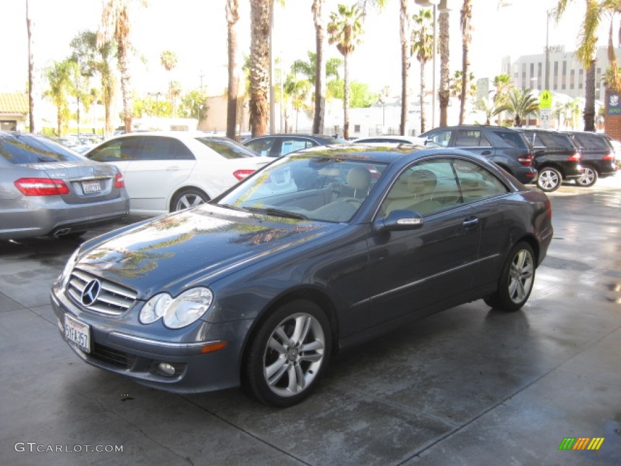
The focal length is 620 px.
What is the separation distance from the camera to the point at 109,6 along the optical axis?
2744cm

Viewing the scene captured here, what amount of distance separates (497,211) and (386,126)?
2380 inches

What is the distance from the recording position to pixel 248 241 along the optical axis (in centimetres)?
391

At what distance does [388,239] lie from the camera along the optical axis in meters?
4.25

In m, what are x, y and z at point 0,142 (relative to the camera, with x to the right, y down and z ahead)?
(-3.85, -1.13, 7.66)

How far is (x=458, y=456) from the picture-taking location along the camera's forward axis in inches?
127

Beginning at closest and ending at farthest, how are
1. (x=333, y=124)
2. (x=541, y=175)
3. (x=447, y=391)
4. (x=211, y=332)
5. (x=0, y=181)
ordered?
(x=211, y=332) → (x=447, y=391) → (x=0, y=181) → (x=541, y=175) → (x=333, y=124)

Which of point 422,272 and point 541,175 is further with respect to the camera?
point 541,175

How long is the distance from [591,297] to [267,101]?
1236 cm

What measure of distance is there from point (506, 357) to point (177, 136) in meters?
6.83

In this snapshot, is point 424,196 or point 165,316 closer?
point 165,316

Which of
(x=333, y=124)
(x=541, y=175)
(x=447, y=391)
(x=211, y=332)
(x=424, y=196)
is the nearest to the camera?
(x=211, y=332)

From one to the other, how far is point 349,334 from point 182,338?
1211 mm

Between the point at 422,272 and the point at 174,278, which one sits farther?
the point at 422,272

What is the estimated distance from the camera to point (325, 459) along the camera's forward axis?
3.19m

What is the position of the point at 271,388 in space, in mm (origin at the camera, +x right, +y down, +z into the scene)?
(-226, 910, 3625)

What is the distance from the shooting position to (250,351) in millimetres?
3488

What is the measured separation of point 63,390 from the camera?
398 centimetres

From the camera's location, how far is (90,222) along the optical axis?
25.8 feet

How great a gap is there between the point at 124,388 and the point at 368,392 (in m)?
1.58

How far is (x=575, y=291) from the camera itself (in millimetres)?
6477

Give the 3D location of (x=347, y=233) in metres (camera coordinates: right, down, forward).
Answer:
(0.25, 0.00, 4.07)

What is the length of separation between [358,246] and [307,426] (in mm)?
1199
